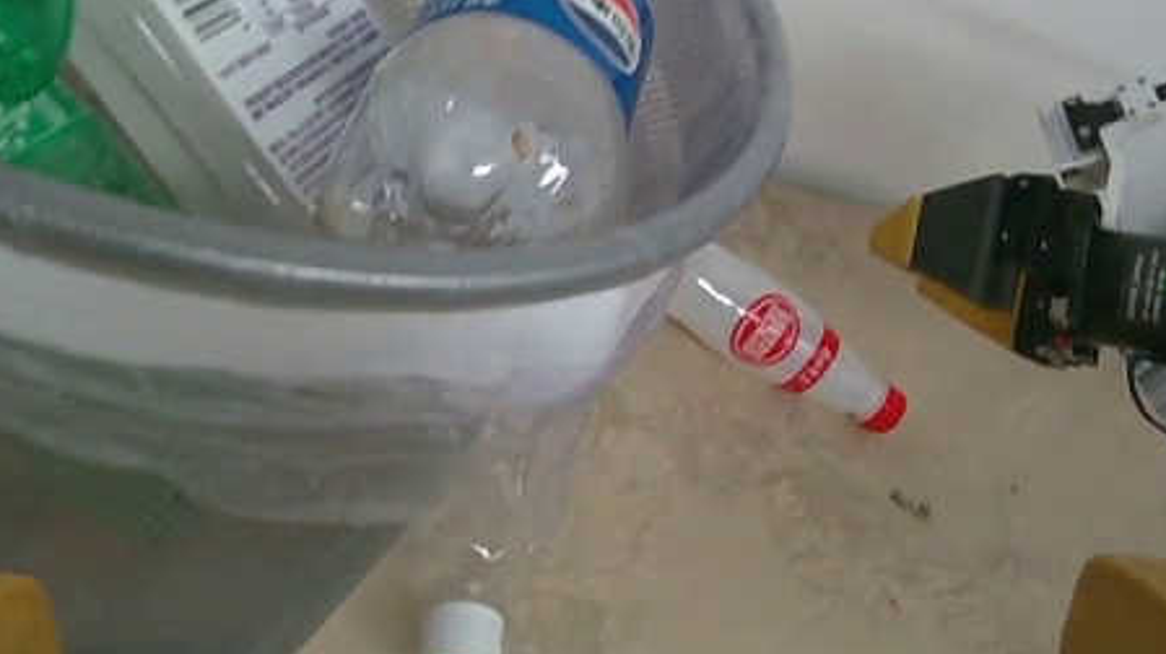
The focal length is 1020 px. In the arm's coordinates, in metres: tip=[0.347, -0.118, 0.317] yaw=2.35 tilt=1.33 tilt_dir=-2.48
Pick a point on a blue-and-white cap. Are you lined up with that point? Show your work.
Blue-and-white cap: pixel (460, 637)
Where the gripper would land if lowered straight down: below the image
Offset right in the image ≈ 0.086 m
Offset up in the image ≈ 0.133 m
Image right, in the arm's axes = (cos(yaw), sin(yaw)) = (cos(2.35), sin(2.35)) = (-0.703, 0.711)
Image up, in the arm's axes = (-sin(yaw), cos(yaw)) = (-0.711, -0.703)
Move = offset right * image right + offset up * image up = 0.086 * (-0.703, 0.711) + 0.133 * (-0.711, -0.703) = (-0.155, -0.032) m
Goal = tip + move = (0.347, -0.118) + (-0.155, -0.032) = (0.192, -0.150) m
Distance to move = sqrt((-0.155)^2 + (-0.032)^2) = 0.158 m
Lined up (within 0.02 m)? 0.158 >= 0.02, so no
